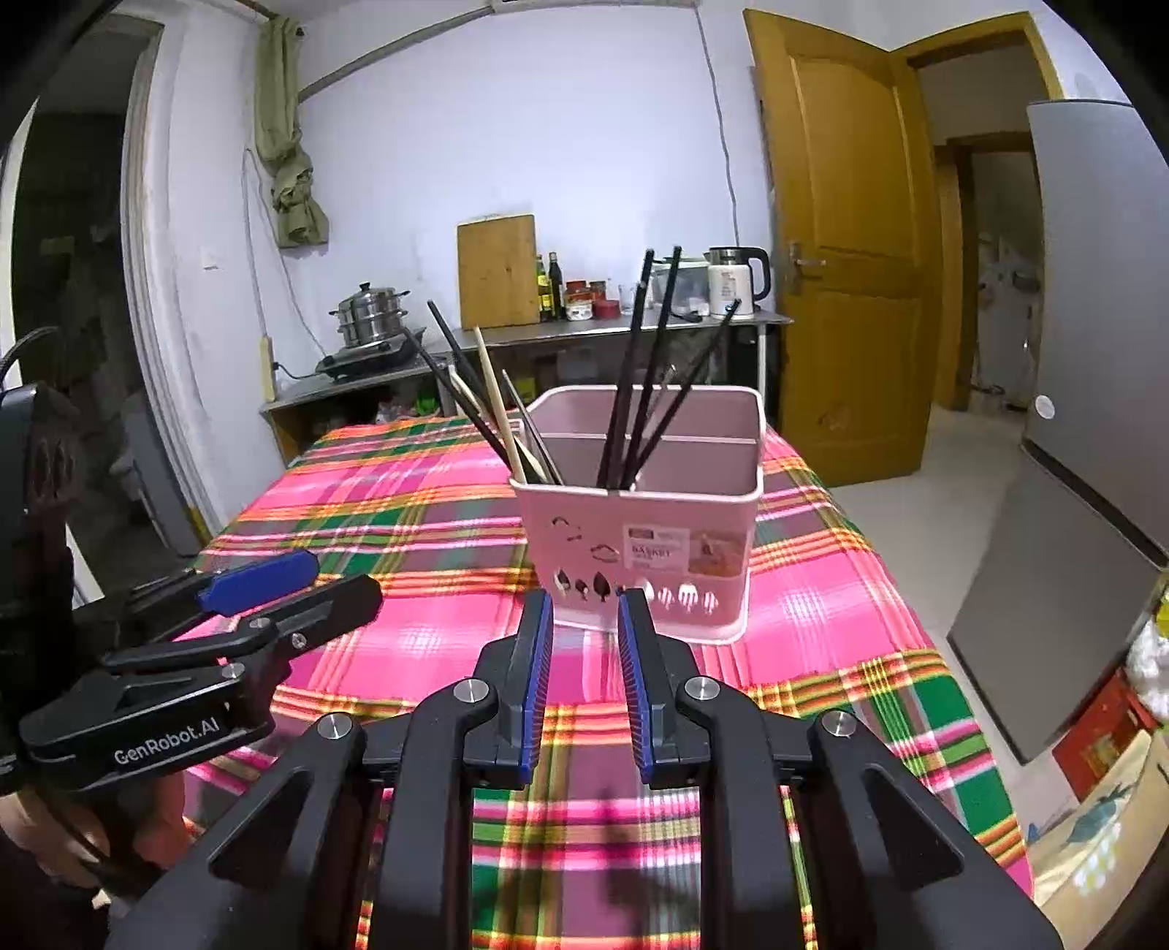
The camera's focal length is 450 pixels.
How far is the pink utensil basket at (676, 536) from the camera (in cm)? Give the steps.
Real size ≈ 13.6 cm
Edge pixels: (520, 507), (755, 515)
Size in the image = √((755 − 520)² + (515 − 507)²) = 235 px
Depth = focal length × real size ÷ size in the image = 450 × 13.6 ÷ 235 = 26.0 cm
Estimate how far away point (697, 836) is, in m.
0.160
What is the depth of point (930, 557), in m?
1.209
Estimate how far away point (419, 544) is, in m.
0.411
